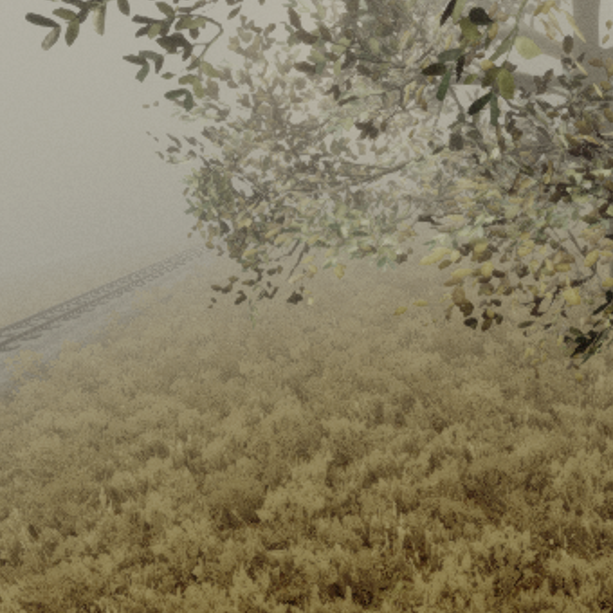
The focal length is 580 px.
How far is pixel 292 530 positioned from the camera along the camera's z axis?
5.94 m

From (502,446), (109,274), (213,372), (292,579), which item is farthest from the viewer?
(109,274)

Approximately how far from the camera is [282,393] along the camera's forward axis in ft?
31.6

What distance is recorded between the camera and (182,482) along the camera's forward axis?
282 inches

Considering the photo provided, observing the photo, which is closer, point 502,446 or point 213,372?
point 502,446

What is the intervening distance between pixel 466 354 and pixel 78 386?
8.30 metres

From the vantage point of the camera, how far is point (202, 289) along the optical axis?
880 inches

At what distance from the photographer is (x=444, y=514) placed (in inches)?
212

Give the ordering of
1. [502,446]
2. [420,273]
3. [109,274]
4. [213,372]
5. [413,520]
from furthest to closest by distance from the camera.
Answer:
[109,274] > [420,273] > [213,372] > [502,446] > [413,520]

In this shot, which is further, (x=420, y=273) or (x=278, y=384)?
(x=420, y=273)

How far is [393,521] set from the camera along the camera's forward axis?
560 cm

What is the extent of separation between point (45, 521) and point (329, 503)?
3.63 meters

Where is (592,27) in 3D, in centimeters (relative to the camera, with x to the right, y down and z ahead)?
(446, -430, 891)

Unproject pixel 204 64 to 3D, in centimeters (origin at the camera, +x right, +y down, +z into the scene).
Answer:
(-87, -211, 526)

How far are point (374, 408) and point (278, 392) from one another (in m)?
1.90

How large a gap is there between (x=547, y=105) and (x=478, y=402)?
12.1 feet

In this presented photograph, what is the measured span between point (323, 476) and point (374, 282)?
35.6ft

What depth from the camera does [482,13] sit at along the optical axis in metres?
3.62

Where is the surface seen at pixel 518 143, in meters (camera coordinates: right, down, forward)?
(1.94, -1.47, 5.22)

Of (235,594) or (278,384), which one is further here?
(278,384)

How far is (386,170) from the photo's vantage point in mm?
8906

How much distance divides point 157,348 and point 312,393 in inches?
237

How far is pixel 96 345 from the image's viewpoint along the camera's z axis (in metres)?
16.6
